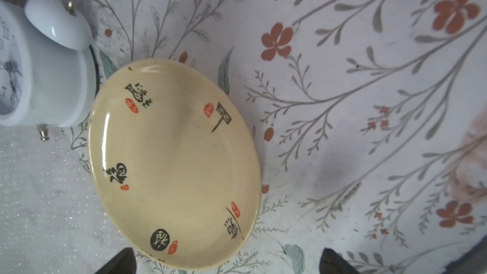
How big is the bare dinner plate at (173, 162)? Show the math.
Actual size ≈ 15.0 cm
Opposite edges: (145, 58), (204, 268)
Size in pixels = √((204 − 145)² + (268 − 58)²) = 218 px
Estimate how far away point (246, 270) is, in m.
0.159
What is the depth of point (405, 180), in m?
0.105
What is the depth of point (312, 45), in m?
0.107
